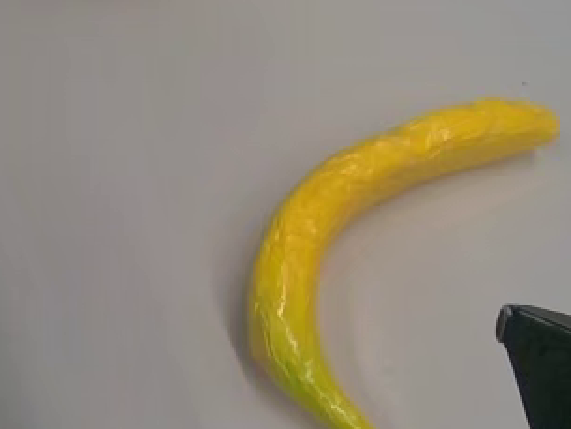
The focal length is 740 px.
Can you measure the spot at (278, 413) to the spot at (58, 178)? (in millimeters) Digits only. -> 121
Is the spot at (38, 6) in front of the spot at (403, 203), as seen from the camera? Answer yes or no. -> no
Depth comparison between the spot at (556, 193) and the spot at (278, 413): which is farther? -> spot at (556, 193)
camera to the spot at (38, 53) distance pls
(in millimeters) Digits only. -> 304
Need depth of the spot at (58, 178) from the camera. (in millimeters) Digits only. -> 273
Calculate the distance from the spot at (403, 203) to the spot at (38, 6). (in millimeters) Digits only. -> 178
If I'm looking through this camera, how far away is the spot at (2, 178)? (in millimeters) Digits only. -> 272
